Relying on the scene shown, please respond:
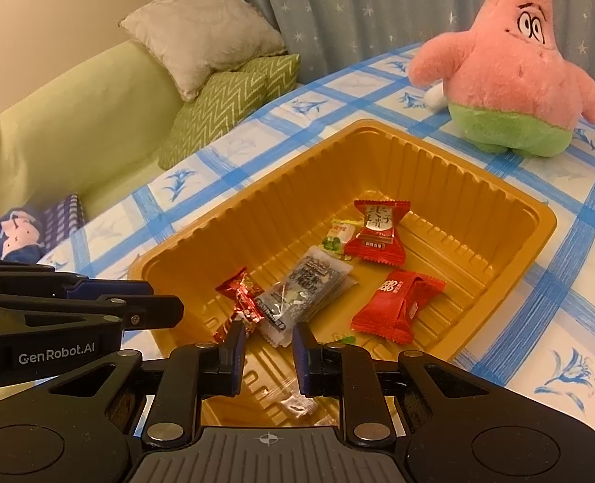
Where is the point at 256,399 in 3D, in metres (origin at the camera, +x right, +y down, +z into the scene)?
(-0.027, 0.111, 0.230)

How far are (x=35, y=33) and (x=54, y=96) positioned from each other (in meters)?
0.36

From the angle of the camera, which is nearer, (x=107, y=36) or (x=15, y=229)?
(x=15, y=229)

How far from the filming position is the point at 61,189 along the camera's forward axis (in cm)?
100.7

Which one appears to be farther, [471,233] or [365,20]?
[365,20]

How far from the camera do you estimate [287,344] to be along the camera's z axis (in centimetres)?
24.6

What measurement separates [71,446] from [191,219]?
0.36 m

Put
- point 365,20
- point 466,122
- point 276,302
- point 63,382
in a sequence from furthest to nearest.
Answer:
point 365,20 > point 466,122 > point 276,302 > point 63,382

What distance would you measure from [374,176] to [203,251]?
18.1 centimetres

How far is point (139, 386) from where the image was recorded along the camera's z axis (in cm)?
7.9

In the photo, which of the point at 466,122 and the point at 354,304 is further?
the point at 466,122

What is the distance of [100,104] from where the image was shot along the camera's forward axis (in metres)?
0.98

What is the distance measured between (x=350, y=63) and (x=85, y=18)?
3.366 feet

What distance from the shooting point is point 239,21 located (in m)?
1.01

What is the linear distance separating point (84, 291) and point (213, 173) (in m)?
0.30

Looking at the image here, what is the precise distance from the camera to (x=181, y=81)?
0.98 metres

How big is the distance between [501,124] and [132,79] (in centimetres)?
111.4

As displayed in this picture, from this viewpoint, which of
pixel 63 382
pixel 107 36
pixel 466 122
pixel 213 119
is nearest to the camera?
pixel 63 382

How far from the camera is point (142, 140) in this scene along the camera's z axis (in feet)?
3.64

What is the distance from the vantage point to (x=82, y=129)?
3.187ft

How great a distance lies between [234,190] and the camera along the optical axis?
0.41 meters

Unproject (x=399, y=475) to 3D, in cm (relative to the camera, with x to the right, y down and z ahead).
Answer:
(1.7, 3.7, 4.6)

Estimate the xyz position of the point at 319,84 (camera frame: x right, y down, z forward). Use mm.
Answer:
(41, -265, 557)
